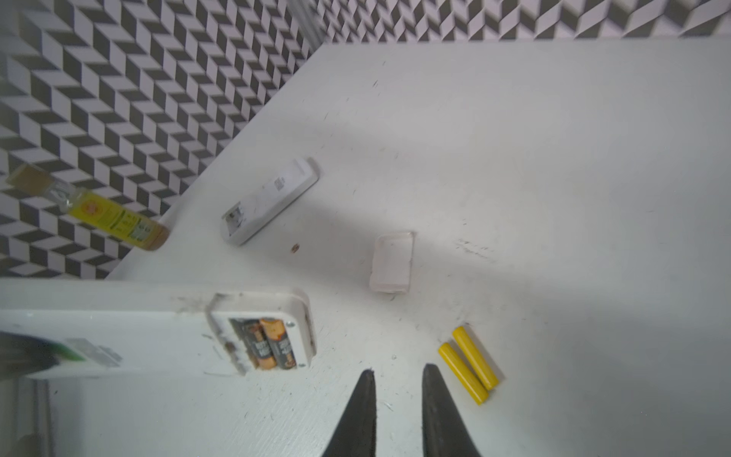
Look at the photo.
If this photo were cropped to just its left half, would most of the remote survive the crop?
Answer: yes
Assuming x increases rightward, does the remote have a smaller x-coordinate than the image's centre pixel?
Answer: yes
